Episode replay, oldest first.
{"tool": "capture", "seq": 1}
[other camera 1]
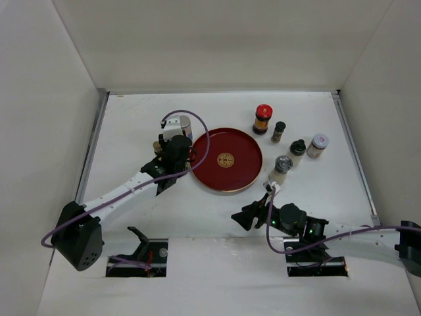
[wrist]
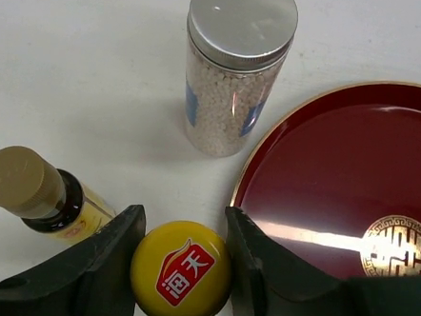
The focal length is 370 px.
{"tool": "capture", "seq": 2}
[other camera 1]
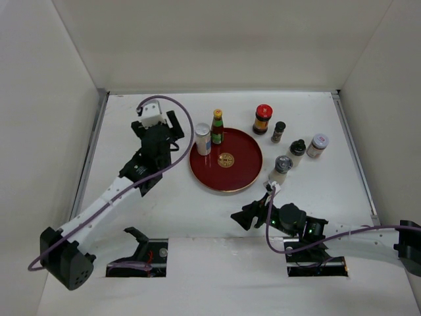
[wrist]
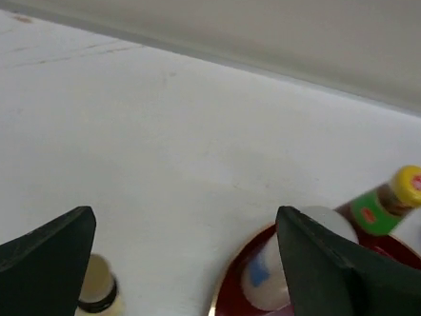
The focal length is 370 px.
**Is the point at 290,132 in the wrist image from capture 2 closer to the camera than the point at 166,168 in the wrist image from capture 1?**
no

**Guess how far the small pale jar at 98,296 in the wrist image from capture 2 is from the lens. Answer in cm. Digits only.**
25.5

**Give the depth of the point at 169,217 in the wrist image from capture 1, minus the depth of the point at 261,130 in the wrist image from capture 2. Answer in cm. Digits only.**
-23.1

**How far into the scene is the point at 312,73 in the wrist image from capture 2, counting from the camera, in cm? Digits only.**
61.5

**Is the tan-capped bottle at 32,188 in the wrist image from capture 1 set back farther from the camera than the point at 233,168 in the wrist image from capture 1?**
no

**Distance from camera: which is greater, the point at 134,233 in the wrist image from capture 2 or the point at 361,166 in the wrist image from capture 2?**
point at 361,166 in the wrist image from capture 2

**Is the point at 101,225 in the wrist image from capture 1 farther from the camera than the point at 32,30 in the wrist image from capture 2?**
no

